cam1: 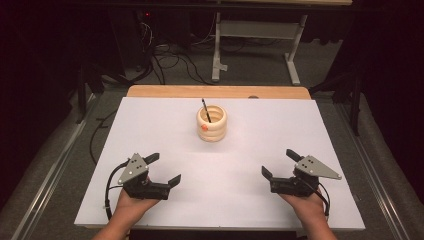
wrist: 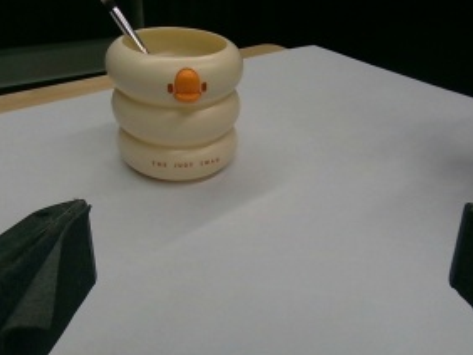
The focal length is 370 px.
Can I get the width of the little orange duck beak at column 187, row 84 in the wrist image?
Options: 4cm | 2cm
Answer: 2cm
